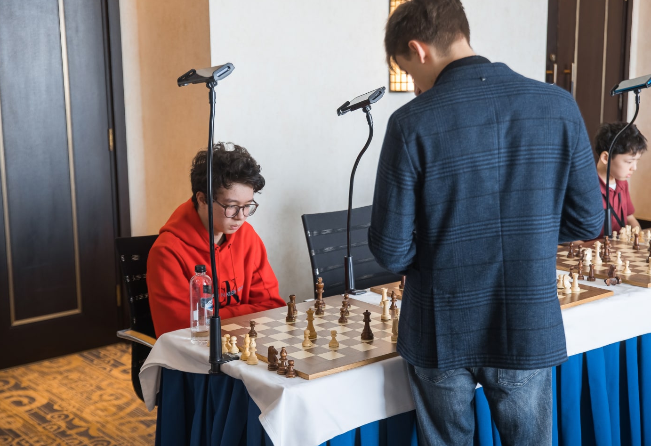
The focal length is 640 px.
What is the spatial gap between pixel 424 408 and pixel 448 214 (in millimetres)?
462

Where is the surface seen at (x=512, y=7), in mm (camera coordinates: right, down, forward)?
(1145, -1317, 3928)

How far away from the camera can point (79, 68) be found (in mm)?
3372

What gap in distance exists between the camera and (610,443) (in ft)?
6.13

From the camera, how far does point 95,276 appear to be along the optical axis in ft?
11.7

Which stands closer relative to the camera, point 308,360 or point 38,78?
point 308,360

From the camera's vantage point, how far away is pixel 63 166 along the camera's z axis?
338 cm

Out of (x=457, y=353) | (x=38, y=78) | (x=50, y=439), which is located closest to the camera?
(x=457, y=353)

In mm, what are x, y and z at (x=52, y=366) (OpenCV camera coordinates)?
(-1417, 747, 3367)

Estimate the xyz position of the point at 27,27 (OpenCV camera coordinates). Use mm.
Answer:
(-1474, -969, 3204)

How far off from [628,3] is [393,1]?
2.58 m

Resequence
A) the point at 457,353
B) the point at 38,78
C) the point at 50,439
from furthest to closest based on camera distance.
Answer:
the point at 38,78, the point at 50,439, the point at 457,353

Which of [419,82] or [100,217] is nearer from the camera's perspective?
[419,82]

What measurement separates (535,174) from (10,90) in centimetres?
283

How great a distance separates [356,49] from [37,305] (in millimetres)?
2133

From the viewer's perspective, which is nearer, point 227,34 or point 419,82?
point 419,82

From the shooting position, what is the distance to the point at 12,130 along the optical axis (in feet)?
10.5

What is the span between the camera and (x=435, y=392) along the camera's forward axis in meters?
1.35

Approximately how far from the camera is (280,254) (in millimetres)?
3237

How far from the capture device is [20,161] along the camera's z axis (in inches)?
128

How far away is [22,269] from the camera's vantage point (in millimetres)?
3319

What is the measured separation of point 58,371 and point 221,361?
2.18 meters

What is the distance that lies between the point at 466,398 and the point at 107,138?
9.01 feet
